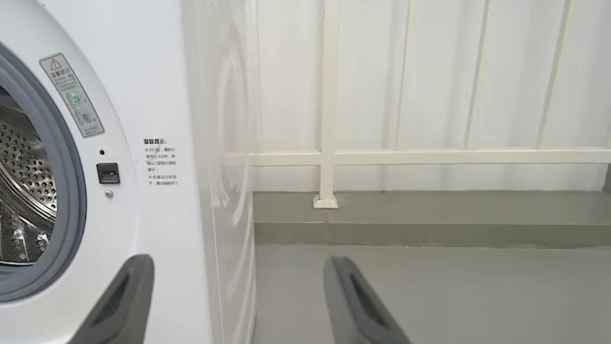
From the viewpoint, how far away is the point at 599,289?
3.677 ft

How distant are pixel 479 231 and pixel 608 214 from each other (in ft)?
1.216

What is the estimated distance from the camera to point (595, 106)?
4.636 feet

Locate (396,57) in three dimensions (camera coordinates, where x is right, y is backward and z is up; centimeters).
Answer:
(25.8, -139.6, 33.0)

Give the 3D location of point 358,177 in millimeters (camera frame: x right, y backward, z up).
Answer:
(173, -1548, -25)

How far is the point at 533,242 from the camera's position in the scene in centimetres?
132.1

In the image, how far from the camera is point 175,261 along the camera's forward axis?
0.432 m

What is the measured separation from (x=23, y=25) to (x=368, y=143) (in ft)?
3.872

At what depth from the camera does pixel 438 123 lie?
4.750ft

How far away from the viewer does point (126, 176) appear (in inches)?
16.66

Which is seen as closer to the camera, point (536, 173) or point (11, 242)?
point (11, 242)

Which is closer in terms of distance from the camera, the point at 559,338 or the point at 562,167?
the point at 559,338

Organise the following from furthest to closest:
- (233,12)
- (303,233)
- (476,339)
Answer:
(303,233), (476,339), (233,12)

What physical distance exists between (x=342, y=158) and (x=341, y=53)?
0.311m

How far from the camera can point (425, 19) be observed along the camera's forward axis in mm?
1370

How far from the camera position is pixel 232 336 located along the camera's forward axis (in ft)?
1.954

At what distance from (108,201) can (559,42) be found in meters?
1.300

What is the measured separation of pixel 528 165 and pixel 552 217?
0.744ft

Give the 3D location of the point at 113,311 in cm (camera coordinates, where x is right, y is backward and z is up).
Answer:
(-4.0, -8.2, -2.9)

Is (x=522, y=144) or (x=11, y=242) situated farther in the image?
(x=522, y=144)

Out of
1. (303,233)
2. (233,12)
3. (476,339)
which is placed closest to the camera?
(233,12)

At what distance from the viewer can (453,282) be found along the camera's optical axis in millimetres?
1148

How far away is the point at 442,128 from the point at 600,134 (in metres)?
0.444
